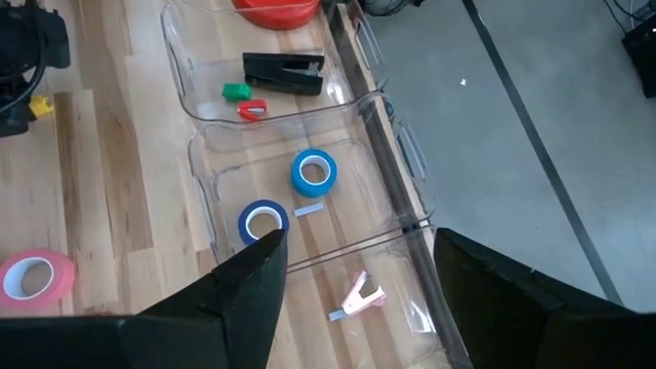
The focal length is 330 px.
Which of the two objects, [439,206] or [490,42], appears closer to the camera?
[439,206]

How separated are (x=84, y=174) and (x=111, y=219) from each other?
0.069m

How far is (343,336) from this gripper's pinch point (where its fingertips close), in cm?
35.1

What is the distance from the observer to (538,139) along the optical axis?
5.817 ft

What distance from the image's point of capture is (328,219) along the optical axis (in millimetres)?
459

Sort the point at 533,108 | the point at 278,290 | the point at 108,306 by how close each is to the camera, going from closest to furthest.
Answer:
the point at 278,290 < the point at 108,306 < the point at 533,108

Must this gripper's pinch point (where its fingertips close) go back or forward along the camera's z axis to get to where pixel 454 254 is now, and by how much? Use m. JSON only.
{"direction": "back", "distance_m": 0.020}

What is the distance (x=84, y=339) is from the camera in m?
0.035

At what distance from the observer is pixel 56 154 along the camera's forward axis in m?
0.408

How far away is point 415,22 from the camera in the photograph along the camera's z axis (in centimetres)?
185.1

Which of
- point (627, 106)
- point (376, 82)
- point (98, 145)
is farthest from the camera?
point (627, 106)

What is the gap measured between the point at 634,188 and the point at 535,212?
0.726 metres

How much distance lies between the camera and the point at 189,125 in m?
0.458

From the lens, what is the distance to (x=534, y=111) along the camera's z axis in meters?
1.836

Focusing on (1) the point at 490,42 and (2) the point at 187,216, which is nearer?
(2) the point at 187,216

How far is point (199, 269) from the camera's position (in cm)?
40.3

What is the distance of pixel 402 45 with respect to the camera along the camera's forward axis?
1.770 meters

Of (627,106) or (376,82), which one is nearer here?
(376,82)

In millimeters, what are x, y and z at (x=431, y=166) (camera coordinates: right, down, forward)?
(457, -86, 1566)

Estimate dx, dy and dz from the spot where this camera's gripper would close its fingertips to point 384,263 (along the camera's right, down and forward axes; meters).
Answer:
(0.059, 0.091, 0.347)

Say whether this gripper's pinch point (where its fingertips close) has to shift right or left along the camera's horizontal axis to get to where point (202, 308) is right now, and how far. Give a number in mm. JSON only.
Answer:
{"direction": "left", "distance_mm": 34}

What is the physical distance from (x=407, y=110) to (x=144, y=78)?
1.353 m

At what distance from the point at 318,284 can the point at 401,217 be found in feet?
0.495

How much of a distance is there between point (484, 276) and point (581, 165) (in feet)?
7.080

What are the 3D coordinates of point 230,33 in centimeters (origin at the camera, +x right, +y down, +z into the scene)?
(-16.5, -24.0, 52.1)

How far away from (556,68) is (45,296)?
2.487 meters

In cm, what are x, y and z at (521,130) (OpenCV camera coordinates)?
(100.3, -29.0, 176.7)
